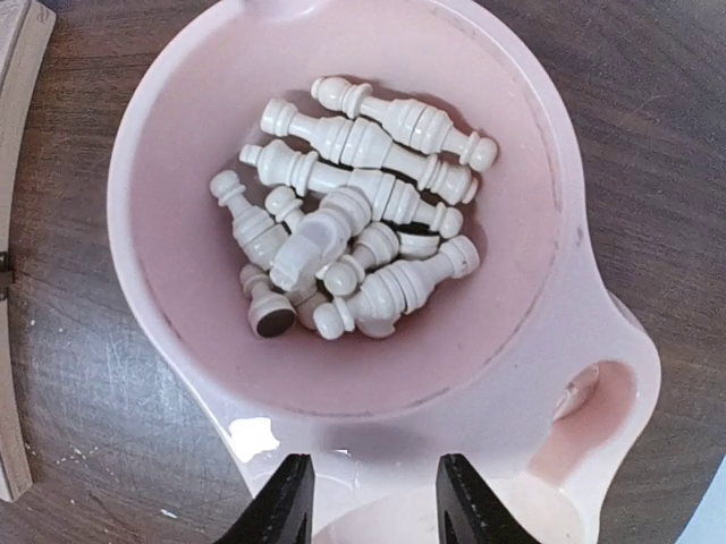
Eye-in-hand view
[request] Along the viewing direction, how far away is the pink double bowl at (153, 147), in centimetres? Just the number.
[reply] 10
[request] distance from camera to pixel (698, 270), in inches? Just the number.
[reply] 6
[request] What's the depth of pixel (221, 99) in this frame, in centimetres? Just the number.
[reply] 11
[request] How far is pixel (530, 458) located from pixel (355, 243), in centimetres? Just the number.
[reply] 9
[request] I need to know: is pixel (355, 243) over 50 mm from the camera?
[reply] Yes.
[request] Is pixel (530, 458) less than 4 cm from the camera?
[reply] No.
